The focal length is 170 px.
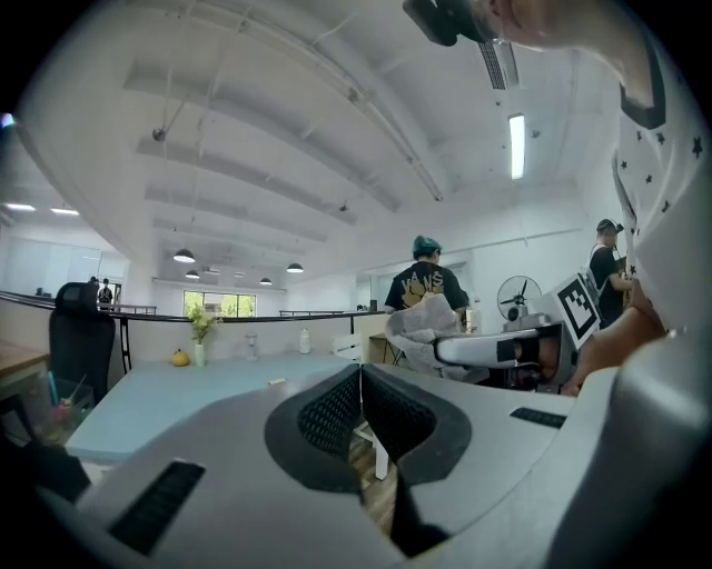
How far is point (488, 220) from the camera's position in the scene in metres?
2.800

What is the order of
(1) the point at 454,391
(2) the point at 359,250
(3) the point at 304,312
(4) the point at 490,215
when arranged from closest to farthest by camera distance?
(1) the point at 454,391, (4) the point at 490,215, (2) the point at 359,250, (3) the point at 304,312

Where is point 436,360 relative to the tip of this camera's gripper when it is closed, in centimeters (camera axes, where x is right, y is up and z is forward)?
(7.0, -2.3, 3.8)

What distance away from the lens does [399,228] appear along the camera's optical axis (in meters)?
4.111

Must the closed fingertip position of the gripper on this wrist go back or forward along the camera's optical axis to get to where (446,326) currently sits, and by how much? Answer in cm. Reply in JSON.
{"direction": "forward", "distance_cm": 5.7}

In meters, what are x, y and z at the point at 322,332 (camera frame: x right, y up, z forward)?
(-0.313, -0.443, 1.443)

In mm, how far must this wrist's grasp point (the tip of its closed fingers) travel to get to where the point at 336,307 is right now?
5596

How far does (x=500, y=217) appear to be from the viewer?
2.643 metres

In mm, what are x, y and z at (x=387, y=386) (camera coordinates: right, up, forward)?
(16, -53, 78)

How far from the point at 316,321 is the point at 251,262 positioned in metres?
5.719

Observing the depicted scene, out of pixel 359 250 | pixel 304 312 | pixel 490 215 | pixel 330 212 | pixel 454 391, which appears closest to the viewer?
pixel 454 391

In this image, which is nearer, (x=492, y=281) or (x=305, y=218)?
(x=492, y=281)

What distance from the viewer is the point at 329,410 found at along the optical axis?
0.072 m

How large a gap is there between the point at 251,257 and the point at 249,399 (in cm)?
692.9

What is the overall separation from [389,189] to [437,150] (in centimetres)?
142.6

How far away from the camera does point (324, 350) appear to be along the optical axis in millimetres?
1427

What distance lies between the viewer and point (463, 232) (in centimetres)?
315.4

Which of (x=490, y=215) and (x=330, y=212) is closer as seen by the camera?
(x=490, y=215)

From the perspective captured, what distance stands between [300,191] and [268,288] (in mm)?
3761

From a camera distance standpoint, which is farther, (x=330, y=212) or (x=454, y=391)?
(x=330, y=212)

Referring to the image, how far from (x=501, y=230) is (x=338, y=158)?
134.29 inches

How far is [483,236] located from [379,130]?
2.746 m

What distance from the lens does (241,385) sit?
558 mm

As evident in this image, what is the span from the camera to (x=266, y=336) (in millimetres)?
1076

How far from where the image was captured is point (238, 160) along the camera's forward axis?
2341 mm

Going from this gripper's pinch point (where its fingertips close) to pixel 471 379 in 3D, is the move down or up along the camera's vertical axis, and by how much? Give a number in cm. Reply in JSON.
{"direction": "down", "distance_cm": 4.5}

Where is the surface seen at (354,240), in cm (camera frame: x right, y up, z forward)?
(-8.8, 130.7, 502.0)
